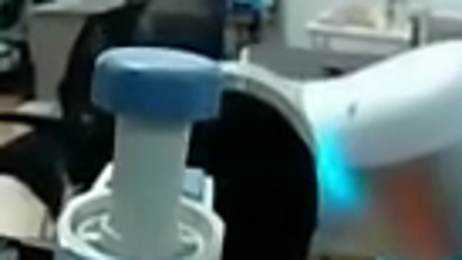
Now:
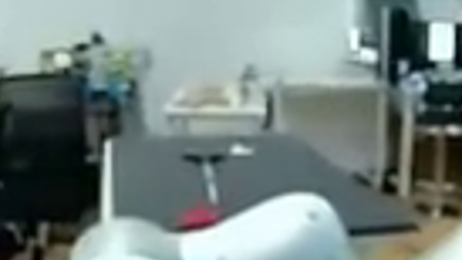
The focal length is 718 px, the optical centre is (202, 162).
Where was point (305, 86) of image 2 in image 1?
[452, 19]
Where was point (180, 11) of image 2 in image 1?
out of view
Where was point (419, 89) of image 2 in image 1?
out of view
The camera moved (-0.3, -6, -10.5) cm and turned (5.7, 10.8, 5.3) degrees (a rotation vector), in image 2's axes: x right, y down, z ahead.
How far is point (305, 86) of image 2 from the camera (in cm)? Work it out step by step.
Match in image 1: (452, 19)
Lens distortion: too large to triangulate
Depth by eye ≈ 483.9 cm
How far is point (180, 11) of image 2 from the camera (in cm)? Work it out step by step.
Match in image 1: out of view, so can't triangulate
Depth by eye ≈ 490.6 cm
